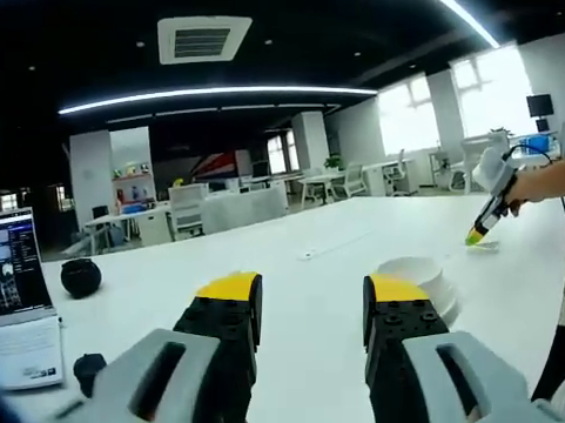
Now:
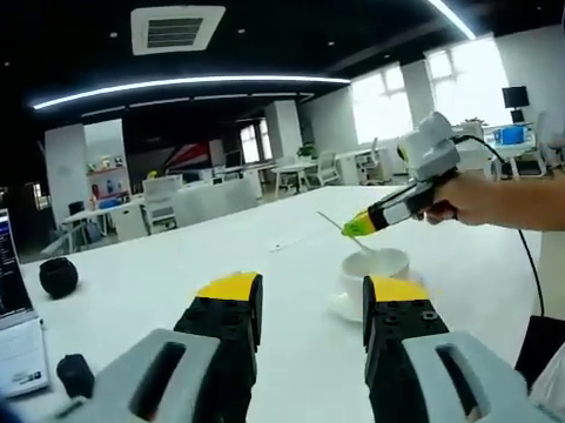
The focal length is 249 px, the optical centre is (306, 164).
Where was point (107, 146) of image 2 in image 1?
[133, 153]
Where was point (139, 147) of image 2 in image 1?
[165, 155]
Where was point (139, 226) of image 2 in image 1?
[163, 232]
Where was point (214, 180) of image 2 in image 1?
[240, 189]
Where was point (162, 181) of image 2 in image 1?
[188, 189]
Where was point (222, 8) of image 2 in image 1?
[249, 19]
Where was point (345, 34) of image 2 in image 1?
[371, 45]
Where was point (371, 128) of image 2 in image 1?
[398, 140]
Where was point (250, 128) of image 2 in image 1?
[277, 139]
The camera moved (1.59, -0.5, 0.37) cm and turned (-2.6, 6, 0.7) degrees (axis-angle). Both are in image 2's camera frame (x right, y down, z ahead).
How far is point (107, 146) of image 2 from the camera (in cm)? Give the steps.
Same point in image 1: (133, 153)
Lens distortion: too large to triangulate
Estimated depth ≈ 296.6 cm
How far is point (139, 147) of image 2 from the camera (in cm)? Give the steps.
Same point in image 1: (165, 155)
Lens distortion: too large to triangulate
Estimated depth ≈ 440.1 cm
